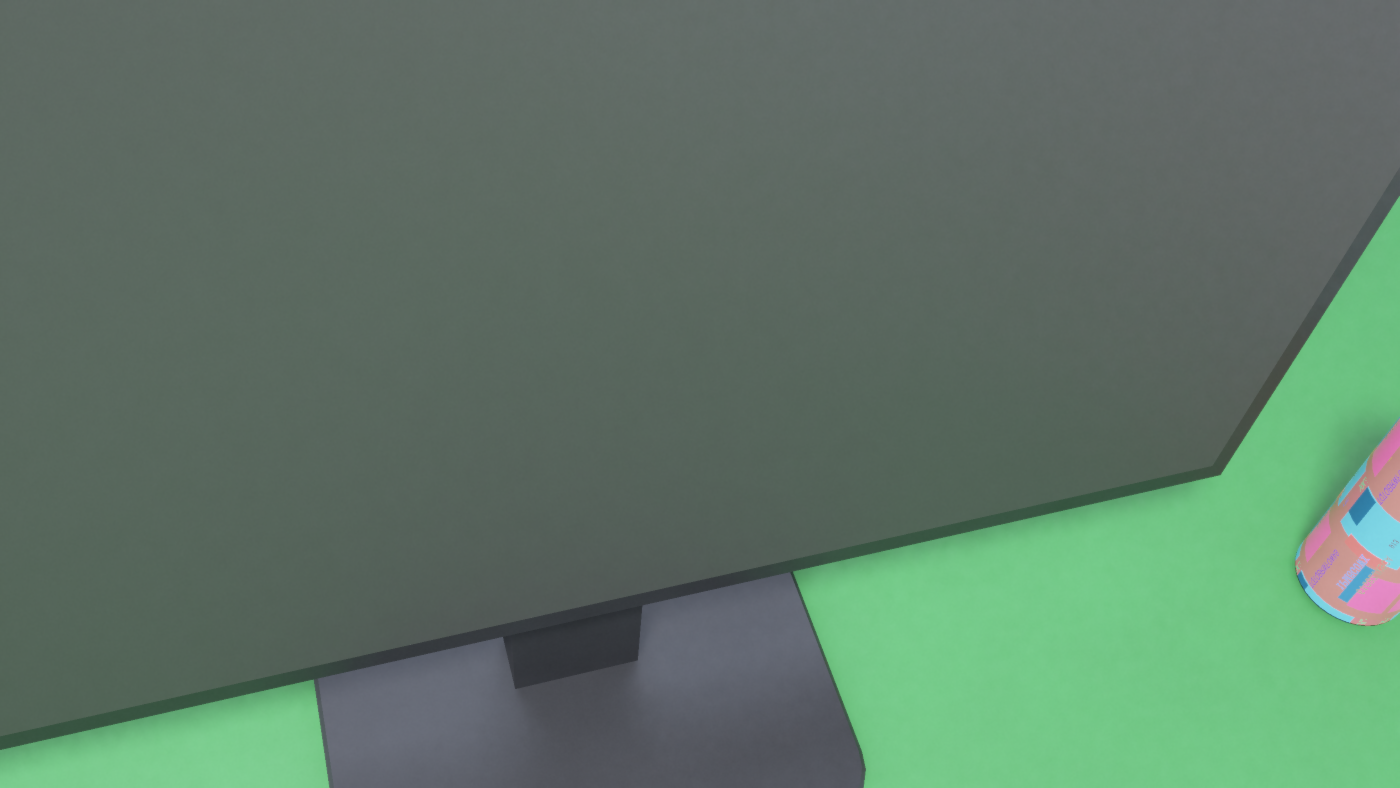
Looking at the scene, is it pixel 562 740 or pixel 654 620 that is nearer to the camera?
pixel 562 740

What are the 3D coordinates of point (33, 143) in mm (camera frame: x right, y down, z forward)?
(-148, -56, 312)

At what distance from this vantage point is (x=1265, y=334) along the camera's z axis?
0.537 meters

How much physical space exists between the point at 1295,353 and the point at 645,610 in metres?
0.296

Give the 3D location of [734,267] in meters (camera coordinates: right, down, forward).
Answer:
(0.010, -0.037, 0.415)

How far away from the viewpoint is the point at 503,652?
0.619 m

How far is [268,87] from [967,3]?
174 millimetres

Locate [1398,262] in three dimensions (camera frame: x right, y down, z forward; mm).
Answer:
(411, -77, 827)

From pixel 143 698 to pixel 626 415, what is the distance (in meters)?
0.210

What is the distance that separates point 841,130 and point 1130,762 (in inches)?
14.39

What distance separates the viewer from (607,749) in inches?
23.42

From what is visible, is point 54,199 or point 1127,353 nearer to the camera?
point 54,199

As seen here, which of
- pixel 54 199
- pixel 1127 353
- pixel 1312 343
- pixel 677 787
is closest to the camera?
pixel 54 199

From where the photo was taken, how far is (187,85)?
31.2 cm

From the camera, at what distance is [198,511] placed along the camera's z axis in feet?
1.416

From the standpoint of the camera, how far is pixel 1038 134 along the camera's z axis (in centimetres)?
40.8

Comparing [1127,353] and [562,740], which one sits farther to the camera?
[562,740]

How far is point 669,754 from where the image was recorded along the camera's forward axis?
1.954 feet

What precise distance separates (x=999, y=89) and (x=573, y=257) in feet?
0.416

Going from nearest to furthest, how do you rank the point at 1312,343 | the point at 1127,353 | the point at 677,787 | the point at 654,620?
the point at 1127,353 < the point at 677,787 < the point at 654,620 < the point at 1312,343

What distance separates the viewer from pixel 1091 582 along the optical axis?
67.5 cm

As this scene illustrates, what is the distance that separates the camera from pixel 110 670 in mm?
486

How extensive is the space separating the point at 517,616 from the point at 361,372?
0.545ft
